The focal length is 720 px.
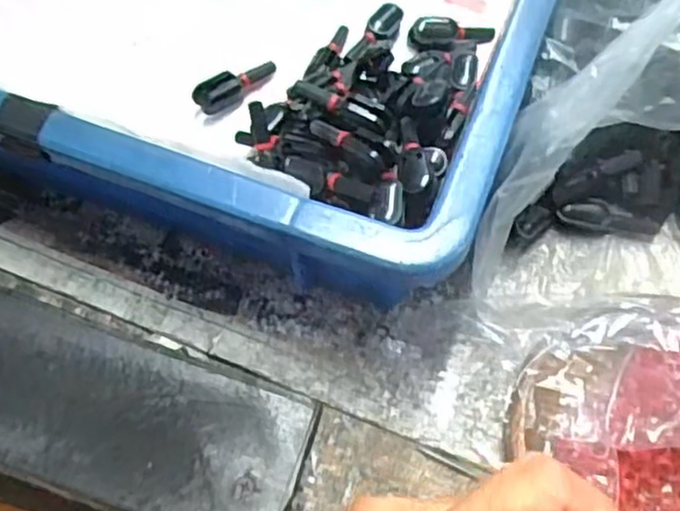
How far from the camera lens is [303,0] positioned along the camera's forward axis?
365 mm

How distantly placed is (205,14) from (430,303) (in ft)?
0.615

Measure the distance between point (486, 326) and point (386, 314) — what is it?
0.041 metres

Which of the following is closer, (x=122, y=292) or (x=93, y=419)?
(x=93, y=419)

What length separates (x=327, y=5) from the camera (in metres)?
0.364

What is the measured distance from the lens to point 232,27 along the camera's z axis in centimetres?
35.7

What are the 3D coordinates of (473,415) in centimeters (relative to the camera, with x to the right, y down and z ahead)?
(5.1, 6.1, 27.5)

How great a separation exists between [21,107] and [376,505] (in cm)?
17.4

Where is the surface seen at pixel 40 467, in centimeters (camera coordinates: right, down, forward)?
(-10.6, 7.5, 25.5)

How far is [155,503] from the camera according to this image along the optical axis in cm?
24.9

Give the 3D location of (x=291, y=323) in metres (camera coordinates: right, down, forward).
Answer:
(-0.020, 0.027, 0.291)

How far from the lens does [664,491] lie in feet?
0.828

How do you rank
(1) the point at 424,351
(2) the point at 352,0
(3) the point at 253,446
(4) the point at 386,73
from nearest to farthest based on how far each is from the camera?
(3) the point at 253,446, (1) the point at 424,351, (4) the point at 386,73, (2) the point at 352,0

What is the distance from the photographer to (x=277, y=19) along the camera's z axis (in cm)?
36.0

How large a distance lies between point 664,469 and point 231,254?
185mm

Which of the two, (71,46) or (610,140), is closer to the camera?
(610,140)

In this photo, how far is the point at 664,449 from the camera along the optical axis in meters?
0.253

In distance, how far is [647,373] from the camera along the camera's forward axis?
251 millimetres

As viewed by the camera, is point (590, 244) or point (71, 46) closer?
point (590, 244)

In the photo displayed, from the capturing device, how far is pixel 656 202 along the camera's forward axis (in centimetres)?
30.8

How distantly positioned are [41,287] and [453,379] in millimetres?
174

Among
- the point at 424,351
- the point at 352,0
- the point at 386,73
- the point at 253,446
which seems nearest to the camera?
the point at 253,446

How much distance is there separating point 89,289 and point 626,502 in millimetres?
222
